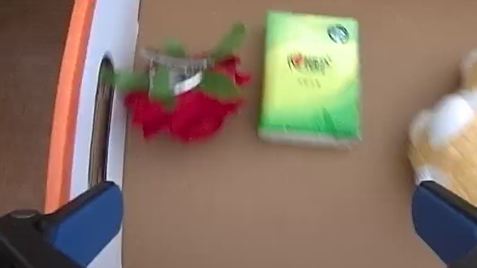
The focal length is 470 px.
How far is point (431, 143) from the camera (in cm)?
20.0
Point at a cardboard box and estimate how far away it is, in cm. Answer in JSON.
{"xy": [235, 222], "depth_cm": 22.3}
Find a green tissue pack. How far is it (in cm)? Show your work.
Position in the image: (311, 52)
Endpoints: (308, 143), (318, 15)
Apparent size = √((318 - 308)² + (143 - 15)²) = 128 px
Real size ≈ 6.7 cm
Depth = focal length · real size / apparent size = 470 · 6.7 / 128 = 24.6 cm
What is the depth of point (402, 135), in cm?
24.4
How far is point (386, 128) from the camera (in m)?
0.24
